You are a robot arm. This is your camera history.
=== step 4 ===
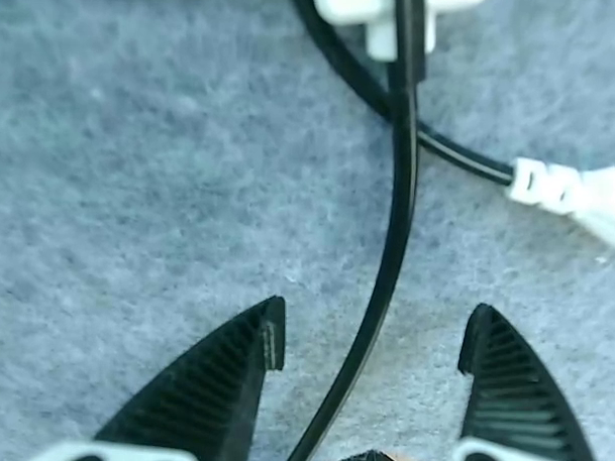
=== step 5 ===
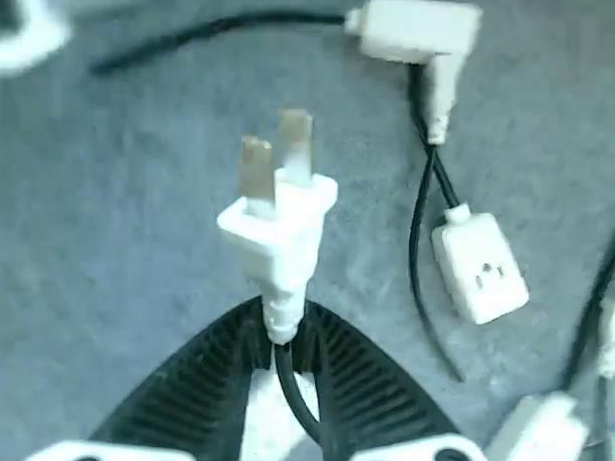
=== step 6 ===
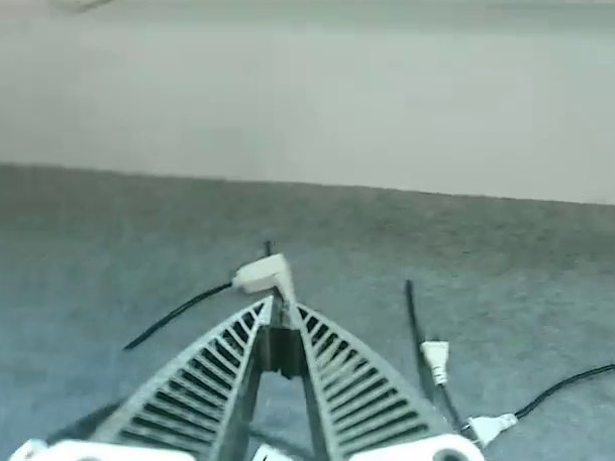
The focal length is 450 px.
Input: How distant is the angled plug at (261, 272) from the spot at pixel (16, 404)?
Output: 25.6 cm
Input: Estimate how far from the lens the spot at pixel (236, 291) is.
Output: 48.9 cm
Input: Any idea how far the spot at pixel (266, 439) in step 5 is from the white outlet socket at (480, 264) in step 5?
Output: 13.7 cm
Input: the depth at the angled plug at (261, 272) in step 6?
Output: 46.6 cm
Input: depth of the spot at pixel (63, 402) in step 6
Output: 42.5 cm
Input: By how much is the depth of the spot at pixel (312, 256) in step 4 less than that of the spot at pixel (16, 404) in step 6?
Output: 30.1 cm
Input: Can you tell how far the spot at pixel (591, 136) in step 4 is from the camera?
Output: 10.4 cm
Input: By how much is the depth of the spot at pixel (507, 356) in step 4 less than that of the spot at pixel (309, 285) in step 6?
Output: 38.2 cm
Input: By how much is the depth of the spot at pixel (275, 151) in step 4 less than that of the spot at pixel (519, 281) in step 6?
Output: 34.8 cm
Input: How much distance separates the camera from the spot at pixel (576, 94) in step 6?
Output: 43.1 cm
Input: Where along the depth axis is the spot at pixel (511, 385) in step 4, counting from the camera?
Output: 9.0 cm
